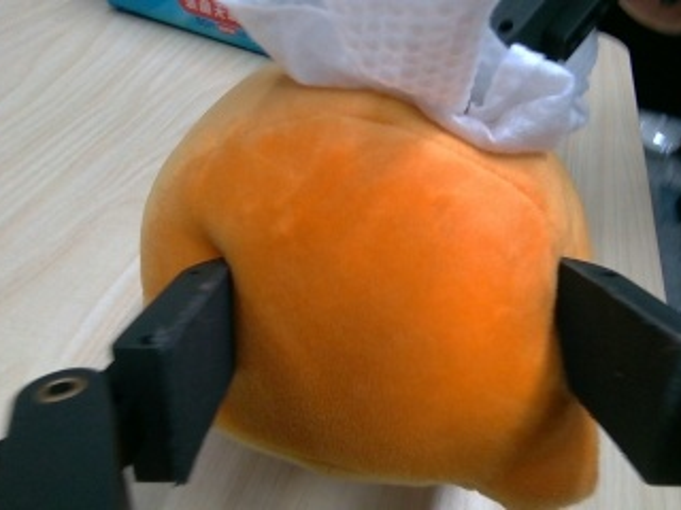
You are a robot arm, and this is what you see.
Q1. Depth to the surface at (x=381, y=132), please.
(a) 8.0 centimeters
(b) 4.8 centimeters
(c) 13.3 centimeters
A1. a

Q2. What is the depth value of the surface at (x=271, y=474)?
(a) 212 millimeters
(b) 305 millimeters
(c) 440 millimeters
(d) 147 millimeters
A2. d

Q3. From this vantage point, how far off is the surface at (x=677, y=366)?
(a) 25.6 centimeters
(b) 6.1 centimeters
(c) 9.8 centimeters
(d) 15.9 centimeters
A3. b

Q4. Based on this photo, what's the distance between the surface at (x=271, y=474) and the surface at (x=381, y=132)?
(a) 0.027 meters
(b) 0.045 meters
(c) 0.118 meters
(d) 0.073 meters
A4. c

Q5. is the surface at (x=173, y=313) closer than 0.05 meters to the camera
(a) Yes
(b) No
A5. b

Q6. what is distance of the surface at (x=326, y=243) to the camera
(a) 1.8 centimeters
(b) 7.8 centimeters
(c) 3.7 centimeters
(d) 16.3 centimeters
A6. b

